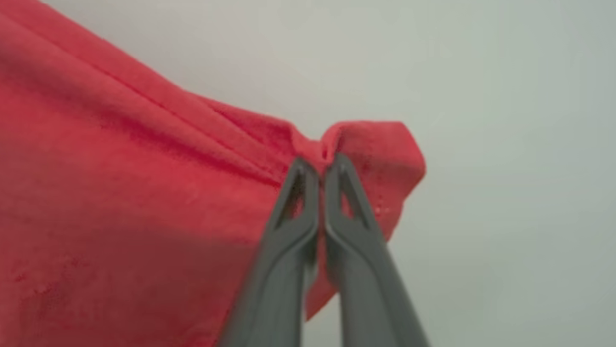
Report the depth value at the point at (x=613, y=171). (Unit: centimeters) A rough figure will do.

27 cm

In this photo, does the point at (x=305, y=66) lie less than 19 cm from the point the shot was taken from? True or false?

false

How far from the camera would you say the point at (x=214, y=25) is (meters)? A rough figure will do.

0.25 m

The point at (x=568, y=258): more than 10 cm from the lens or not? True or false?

true

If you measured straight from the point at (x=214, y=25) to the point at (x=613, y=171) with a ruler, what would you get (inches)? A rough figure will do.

11 in

